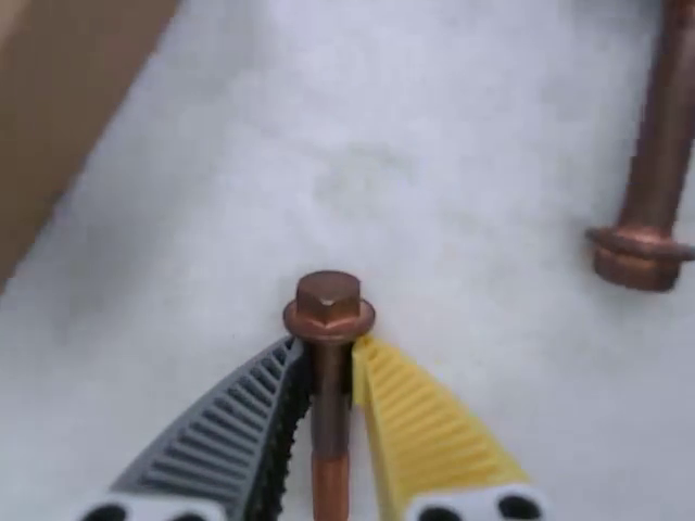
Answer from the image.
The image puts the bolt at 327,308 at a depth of five inches.
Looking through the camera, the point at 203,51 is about five inches away.
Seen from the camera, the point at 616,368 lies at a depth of five inches.
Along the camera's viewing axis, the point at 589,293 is five inches out.
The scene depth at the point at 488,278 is five inches.
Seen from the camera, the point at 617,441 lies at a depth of five inches.
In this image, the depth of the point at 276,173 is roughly five inches.
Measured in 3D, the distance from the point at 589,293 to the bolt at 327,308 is three inches.
